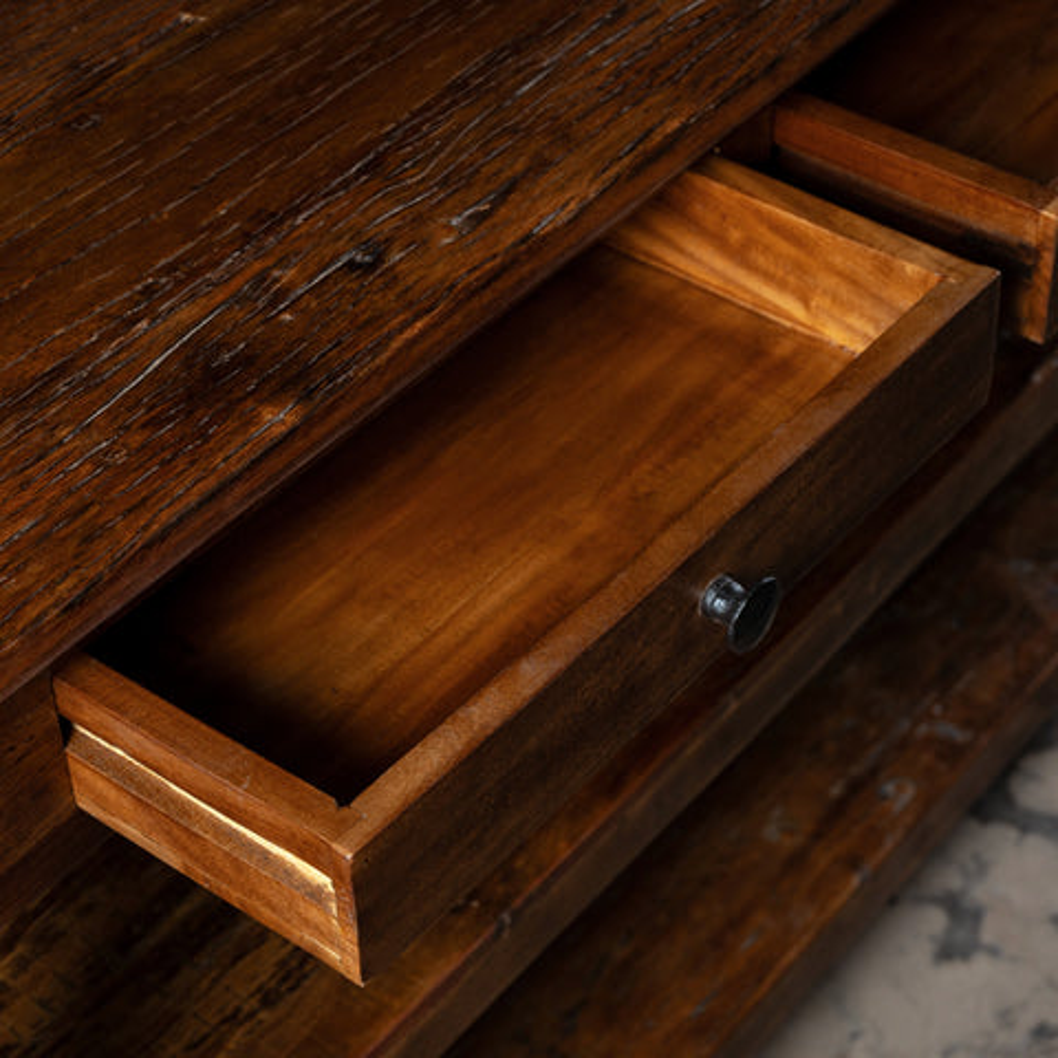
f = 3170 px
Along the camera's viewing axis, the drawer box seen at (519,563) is 1.21 meters out.
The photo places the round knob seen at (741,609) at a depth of 1.16 meters.
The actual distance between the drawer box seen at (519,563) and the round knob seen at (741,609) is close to 0.10 meters.
